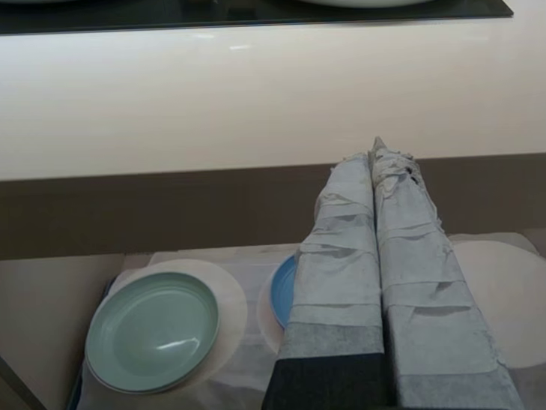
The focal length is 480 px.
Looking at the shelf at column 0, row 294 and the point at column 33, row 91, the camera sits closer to the point at column 33, row 91.
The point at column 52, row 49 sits 55.3 centimetres from the camera.
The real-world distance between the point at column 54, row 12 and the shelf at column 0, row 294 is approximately 34.4 centimetres.
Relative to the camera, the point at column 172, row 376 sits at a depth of 69.6 centimetres.
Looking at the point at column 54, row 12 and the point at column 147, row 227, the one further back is the point at column 54, row 12.
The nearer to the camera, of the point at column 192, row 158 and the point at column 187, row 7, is the point at column 192, row 158.
